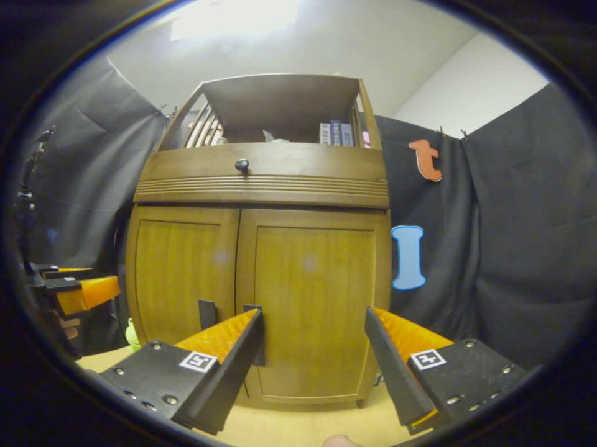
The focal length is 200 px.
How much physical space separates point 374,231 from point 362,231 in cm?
2.3

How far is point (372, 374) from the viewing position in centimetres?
27.5

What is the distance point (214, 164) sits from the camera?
1.189 ft

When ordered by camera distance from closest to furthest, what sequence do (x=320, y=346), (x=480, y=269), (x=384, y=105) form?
(x=320, y=346) → (x=480, y=269) → (x=384, y=105)

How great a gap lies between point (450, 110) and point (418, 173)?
103.1 centimetres

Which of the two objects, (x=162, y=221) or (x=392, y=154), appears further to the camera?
(x=392, y=154)

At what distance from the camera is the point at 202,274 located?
1.056 ft

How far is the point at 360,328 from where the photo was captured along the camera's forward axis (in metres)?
0.30

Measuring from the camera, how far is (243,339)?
0.10 m

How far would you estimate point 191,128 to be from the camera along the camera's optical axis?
541 mm

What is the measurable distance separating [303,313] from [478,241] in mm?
976

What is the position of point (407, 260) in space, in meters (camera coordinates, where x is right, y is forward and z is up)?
(0.449, 0.724, -0.173)

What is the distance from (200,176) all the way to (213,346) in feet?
1.18

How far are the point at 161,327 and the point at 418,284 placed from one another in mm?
896

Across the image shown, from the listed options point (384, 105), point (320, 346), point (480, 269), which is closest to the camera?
point (320, 346)

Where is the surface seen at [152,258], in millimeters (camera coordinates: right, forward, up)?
(-309, 331, -80)

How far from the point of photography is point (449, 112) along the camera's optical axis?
1017 millimetres

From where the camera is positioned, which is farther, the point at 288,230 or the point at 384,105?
the point at 384,105

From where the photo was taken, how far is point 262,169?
14.14 inches

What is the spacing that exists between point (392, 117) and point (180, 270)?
2.86 metres

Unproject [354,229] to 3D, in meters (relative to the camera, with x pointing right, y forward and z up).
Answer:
(0.098, 0.343, -0.012)

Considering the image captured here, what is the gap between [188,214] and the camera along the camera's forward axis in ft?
1.14

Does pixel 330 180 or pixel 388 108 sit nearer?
pixel 330 180
